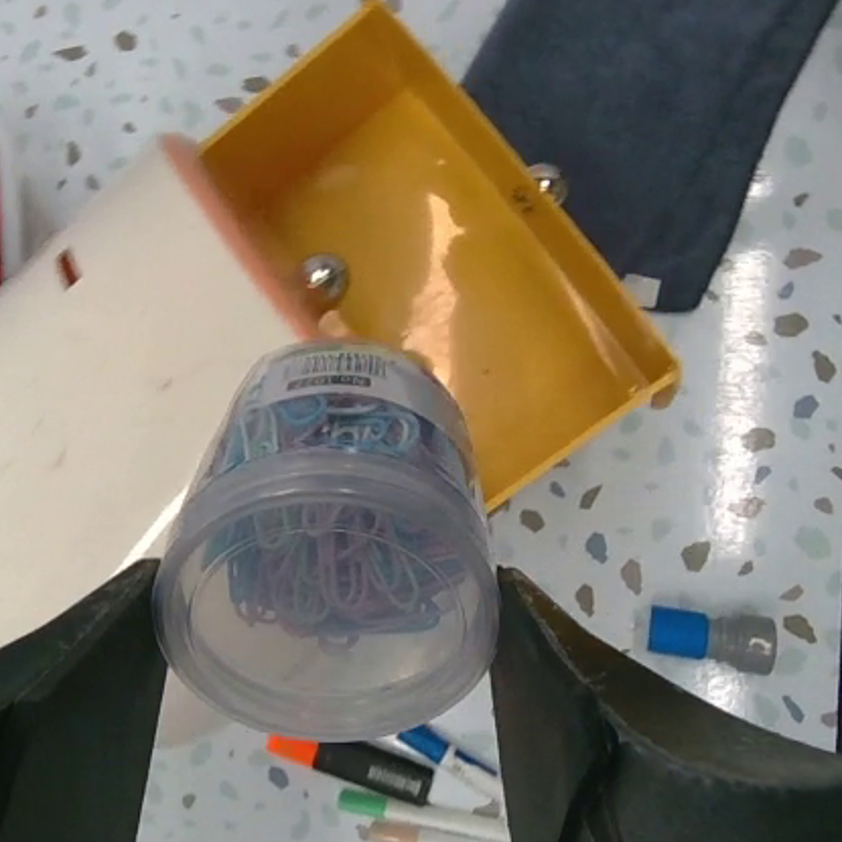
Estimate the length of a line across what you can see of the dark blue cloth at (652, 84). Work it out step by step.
True size ≈ 18.4 cm
Edges: (499, 16), (768, 136)
Size in pixels = √((768 - 499)² + (136 - 16)²) = 295 px
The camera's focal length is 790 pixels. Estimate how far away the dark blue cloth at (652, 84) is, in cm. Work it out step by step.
Distance = focal length · true size / size in pixels = 790 · 18.4 / 295 = 49.3 cm
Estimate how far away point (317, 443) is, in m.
0.14
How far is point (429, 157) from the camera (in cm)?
41.5
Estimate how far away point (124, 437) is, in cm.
27.7
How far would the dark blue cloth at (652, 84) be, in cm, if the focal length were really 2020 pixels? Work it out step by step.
Distance = focal length · true size / size in pixels = 2020 · 18.4 / 295 = 126.0 cm
